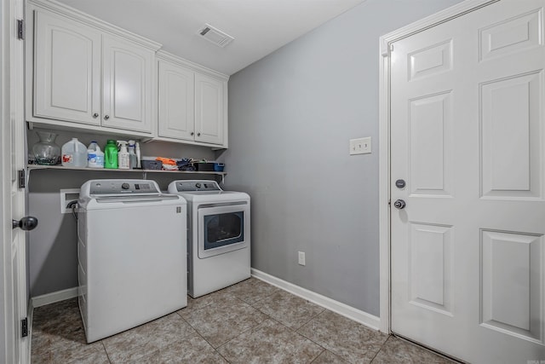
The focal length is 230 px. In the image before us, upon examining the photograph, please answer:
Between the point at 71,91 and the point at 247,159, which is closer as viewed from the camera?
the point at 71,91

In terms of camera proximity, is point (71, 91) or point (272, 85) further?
point (272, 85)

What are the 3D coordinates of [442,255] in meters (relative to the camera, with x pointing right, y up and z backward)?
(1.04, -0.45, -1.40)

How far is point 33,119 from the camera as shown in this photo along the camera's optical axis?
1.67m

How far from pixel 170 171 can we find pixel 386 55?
7.40ft

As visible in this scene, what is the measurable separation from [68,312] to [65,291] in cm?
31

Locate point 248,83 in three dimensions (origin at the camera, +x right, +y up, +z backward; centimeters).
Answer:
(-28, 114, -266)

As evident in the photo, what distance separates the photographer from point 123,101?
207 cm

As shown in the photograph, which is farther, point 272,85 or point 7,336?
point 272,85

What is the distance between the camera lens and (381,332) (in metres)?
1.59

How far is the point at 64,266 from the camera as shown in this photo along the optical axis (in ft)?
6.75

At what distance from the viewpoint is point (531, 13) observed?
1133 millimetres

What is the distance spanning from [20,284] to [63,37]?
179cm

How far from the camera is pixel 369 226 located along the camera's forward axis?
168 centimetres

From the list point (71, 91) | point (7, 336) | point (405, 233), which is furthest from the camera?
point (71, 91)

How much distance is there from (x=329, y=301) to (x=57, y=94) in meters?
2.72

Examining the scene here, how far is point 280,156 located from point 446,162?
1.36 m

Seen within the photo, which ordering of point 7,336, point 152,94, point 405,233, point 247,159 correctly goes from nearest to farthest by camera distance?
1. point 7,336
2. point 405,233
3. point 152,94
4. point 247,159

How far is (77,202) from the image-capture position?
77.9 inches

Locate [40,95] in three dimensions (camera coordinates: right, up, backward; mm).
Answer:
(-1724, 645, -1691)

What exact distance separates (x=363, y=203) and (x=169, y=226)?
5.02ft

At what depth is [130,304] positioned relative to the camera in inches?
64.2

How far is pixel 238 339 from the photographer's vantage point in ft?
5.02
